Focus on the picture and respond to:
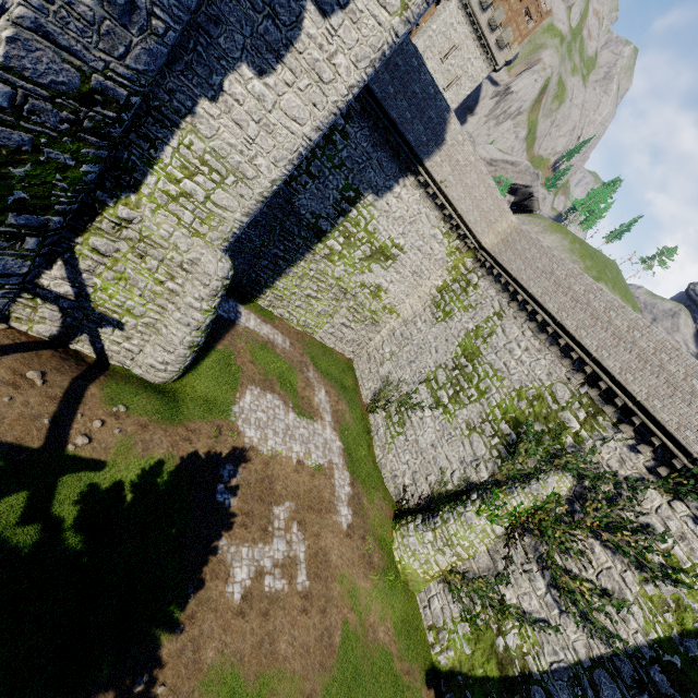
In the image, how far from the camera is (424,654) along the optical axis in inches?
635

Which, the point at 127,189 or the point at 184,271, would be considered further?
the point at 184,271

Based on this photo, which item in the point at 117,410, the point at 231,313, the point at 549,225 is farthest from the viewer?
the point at 549,225

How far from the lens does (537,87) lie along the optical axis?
70375 millimetres

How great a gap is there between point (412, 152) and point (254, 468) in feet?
60.4

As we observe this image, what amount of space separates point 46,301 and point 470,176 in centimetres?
2162

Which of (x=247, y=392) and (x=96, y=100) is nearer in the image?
(x=96, y=100)

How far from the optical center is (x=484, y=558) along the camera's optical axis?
16.6m

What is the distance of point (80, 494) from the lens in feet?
33.7

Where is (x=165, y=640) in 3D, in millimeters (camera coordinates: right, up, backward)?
(-5134, -8150, -9750)

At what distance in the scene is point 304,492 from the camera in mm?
16734

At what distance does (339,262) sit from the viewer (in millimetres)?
23734

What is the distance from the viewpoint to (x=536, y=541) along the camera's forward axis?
15.2 metres

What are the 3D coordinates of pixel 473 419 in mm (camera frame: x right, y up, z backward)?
(7151, -4028, -19984)

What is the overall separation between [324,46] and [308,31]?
1.74 feet

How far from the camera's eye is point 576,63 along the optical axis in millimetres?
79688

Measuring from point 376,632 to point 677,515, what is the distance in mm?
12850

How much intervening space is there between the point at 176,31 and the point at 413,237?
58.0 ft

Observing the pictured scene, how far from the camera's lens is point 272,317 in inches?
914

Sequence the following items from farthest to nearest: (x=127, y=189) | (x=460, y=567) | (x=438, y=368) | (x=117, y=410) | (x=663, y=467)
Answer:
(x=438, y=368)
(x=460, y=567)
(x=663, y=467)
(x=117, y=410)
(x=127, y=189)

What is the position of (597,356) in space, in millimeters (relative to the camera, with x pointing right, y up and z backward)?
(11819, -338, -16625)

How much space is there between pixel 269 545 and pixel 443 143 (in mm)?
21698

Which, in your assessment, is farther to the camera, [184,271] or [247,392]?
[247,392]
